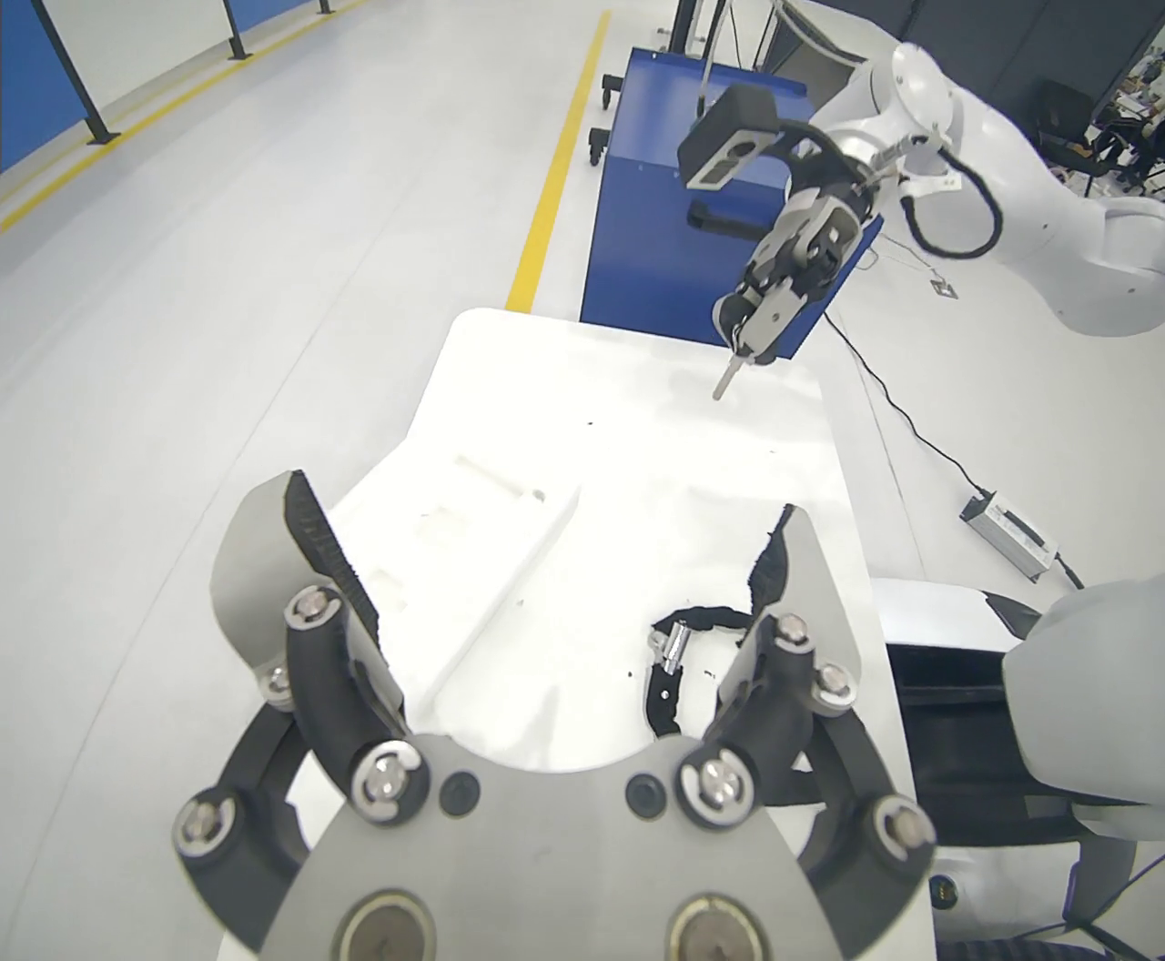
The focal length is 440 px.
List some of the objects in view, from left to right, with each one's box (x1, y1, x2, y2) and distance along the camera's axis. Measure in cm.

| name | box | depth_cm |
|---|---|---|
| black curved plastic part | [179, 705, 309, 953] | 5.7 |
| black curved plastic part | [287, 607, 403, 796] | 7.0 |
| black curved plastic part | [644, 663, 683, 738] | 41.1 |
| black curved plastic part | [652, 605, 753, 635] | 45.9 |
| small metal cylinder | [661, 621, 692, 675] | 42.1 |
| black curved plastic part | [799, 711, 934, 958] | 5.7 |
| white power adapter box | [960, 493, 1058, 582] | 127.4 |

